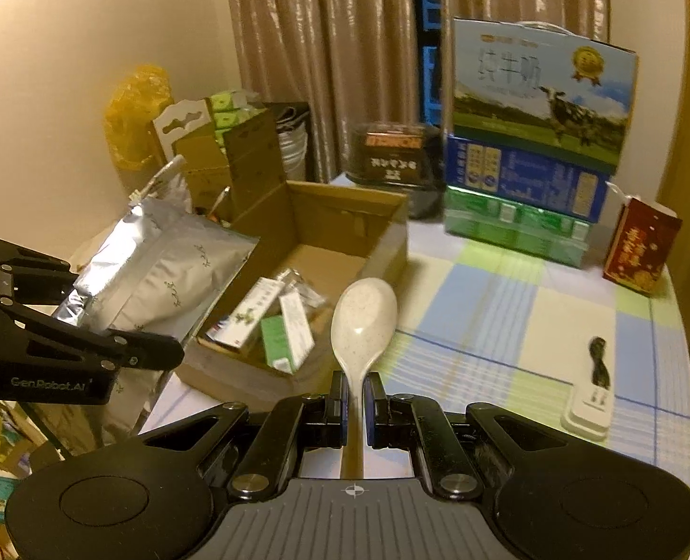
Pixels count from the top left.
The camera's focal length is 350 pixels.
**Range to the dark container @ (393, 158)?**
597 mm

**Estimate how far from the lens the white speckled spoon @ (362, 324) is.**
152 mm

**I want to know how far the checked tablecloth @ (498, 319) is from the camera.**
463 mm

**How far is the red carton @ (640, 248) from where the picture was taken?**
412 mm

**Need depth of the box @ (345, 205) from the camera.**
542 mm

**distance camera the spot at pixel (365, 50)**
1380 mm

**Quick one: depth of the spot at pixel (525, 310)?**
469 mm

**How far is the spot at pixel (220, 150) from me, looking through this camera?**
1141 mm

